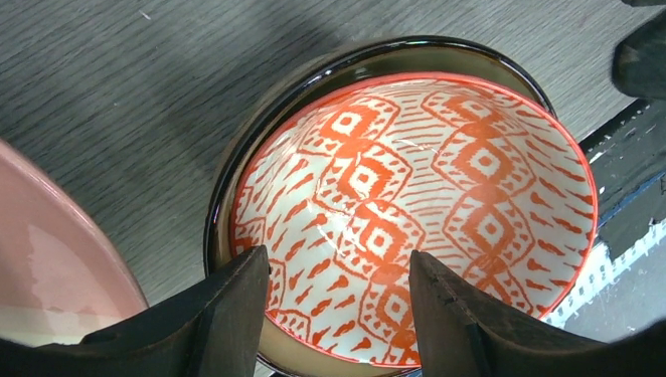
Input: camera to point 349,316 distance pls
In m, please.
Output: 0.163 meters.
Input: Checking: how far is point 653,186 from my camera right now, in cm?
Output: 30.3 centimeters.
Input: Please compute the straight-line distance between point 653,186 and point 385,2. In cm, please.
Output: 25.2 centimeters.
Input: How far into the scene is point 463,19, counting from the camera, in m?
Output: 0.200 meters.
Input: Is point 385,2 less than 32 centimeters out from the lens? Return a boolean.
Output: True
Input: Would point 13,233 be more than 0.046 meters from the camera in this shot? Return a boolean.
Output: True
